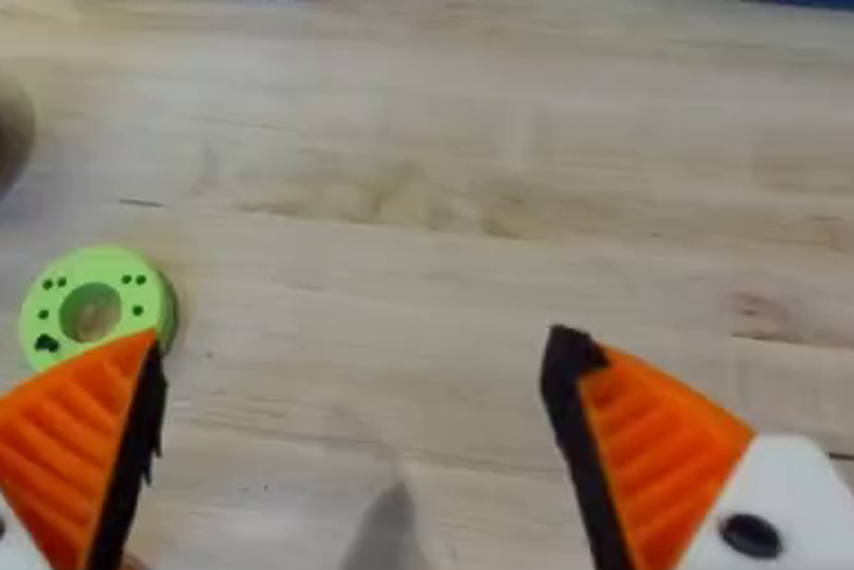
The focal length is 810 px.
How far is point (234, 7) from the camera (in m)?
0.56
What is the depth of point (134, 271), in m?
0.47
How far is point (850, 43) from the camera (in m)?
0.49
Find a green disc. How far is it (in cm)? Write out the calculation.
Position in the image: (98, 298)
Opposite edges: (21, 315), (172, 291)
Size in the image = √((172 − 21)² + (315 − 291)²) = 153 px
Physical size ≈ 9.0 cm
Distance from the camera = focal length × physical size ÷ size in the image = 810 × 9.0 ÷ 153 = 47.6 cm
